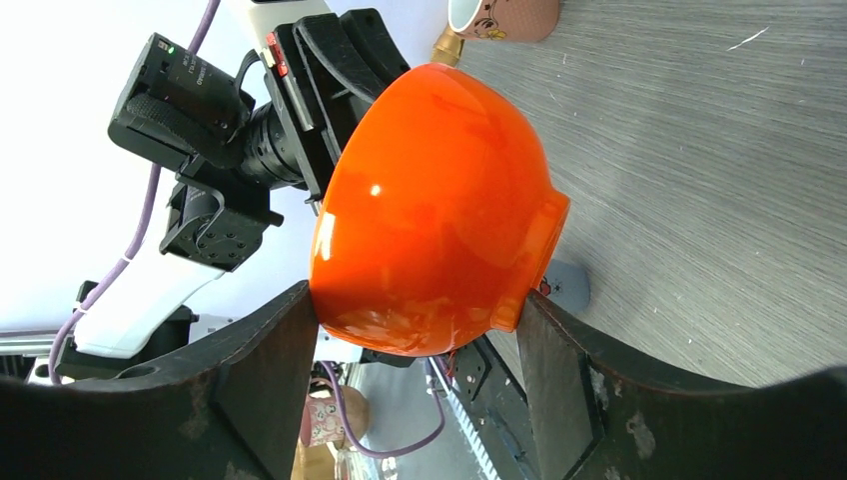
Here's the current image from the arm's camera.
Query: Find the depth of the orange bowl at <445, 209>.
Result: 119 mm
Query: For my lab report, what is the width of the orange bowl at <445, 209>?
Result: 70 mm
